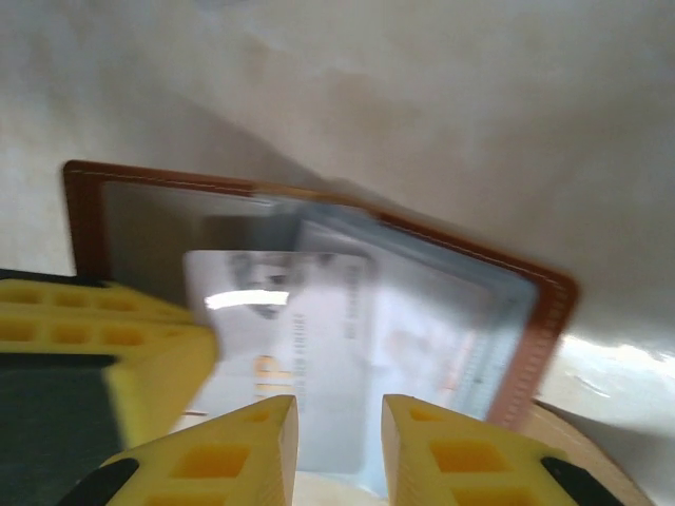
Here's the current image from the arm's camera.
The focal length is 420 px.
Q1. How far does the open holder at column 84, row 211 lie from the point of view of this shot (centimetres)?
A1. 13.0cm

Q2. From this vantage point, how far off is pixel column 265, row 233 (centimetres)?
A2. 12.8cm

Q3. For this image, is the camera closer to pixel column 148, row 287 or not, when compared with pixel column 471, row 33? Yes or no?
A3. no

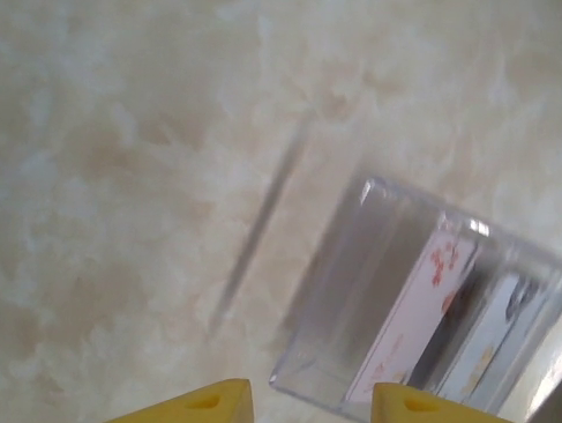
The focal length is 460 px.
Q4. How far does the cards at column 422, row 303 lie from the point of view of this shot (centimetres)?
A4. 19.6cm

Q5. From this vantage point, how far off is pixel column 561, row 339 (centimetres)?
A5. 22.6cm

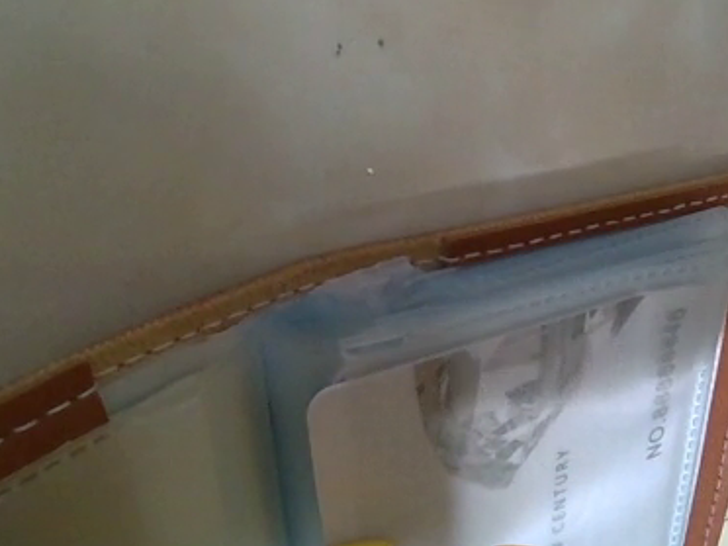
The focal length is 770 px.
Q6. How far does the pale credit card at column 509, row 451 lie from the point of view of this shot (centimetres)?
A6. 9.4cm

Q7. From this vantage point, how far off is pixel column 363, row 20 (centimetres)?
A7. 8.1cm

